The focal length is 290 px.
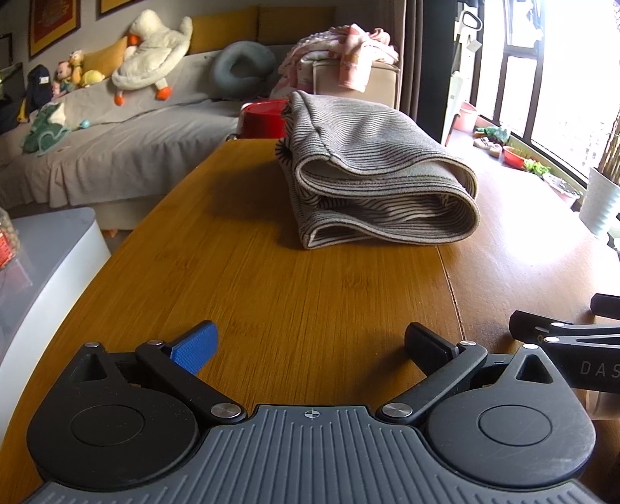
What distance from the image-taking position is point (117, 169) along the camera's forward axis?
0.871m

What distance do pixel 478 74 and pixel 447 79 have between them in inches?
111.44

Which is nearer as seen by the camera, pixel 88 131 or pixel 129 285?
pixel 129 285

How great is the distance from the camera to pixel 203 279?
0.630ft

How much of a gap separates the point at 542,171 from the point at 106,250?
2701mm

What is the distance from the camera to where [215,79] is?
1.128m

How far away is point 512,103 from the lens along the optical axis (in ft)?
7.671

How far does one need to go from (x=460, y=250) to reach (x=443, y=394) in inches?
7.19

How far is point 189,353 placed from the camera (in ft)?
0.352

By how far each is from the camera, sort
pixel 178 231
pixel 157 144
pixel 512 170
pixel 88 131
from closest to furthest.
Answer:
pixel 178 231
pixel 512 170
pixel 157 144
pixel 88 131

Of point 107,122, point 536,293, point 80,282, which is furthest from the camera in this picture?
point 107,122

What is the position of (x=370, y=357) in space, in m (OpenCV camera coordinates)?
(0.033, 0.056, 0.147)

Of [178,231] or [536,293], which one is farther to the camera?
[178,231]

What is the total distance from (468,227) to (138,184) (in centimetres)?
104.8

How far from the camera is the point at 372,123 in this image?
0.267m

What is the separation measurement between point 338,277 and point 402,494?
0.528 ft

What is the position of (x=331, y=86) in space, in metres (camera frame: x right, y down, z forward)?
(0.058, -0.456, 0.711)

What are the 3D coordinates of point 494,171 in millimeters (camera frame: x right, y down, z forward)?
(287, -126, 375)

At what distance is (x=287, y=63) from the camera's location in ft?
2.553

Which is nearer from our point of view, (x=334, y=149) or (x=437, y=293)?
(x=437, y=293)

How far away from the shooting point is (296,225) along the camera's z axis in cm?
24.4

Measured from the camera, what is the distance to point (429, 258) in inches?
8.30

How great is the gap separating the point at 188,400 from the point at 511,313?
7.87 inches
